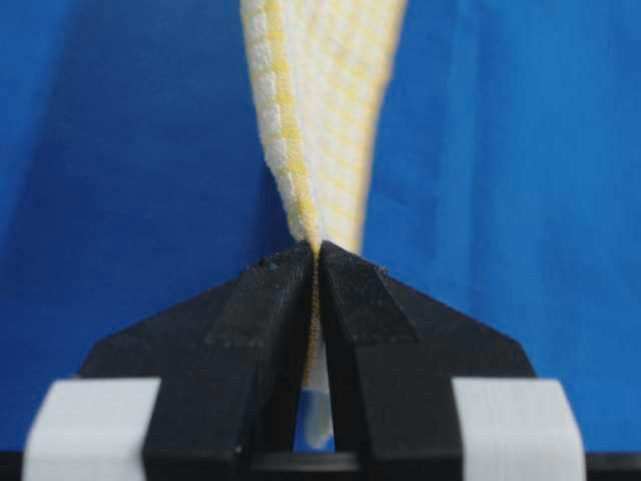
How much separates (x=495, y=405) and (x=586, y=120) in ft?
1.050

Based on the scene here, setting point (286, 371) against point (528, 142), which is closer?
point (286, 371)

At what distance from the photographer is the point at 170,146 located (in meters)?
0.305

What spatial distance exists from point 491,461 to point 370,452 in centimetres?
1.4

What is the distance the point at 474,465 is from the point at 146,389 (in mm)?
40

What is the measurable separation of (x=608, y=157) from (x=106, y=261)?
0.878ft

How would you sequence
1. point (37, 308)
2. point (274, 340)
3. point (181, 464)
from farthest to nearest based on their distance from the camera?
point (37, 308) → point (274, 340) → point (181, 464)

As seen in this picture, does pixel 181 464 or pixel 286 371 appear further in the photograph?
pixel 286 371

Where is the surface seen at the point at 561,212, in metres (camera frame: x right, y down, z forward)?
(0.131, -0.012, 0.331)

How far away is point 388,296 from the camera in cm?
11.6

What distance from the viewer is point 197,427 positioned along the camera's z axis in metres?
0.075

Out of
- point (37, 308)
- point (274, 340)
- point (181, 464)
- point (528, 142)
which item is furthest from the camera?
point (528, 142)

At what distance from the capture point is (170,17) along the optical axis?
333mm

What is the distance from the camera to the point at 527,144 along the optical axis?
340mm

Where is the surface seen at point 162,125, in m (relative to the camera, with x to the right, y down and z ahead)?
(-0.071, -0.054, 0.309)

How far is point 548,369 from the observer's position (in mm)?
298

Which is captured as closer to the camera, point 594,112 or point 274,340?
point 274,340

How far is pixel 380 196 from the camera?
0.310m

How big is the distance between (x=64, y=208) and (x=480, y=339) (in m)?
0.236

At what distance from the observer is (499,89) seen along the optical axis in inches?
13.70

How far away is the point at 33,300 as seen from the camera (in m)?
0.269

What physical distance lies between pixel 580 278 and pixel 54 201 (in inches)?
10.05

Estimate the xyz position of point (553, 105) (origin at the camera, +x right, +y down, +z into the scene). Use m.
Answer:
(0.136, -0.073, 0.354)
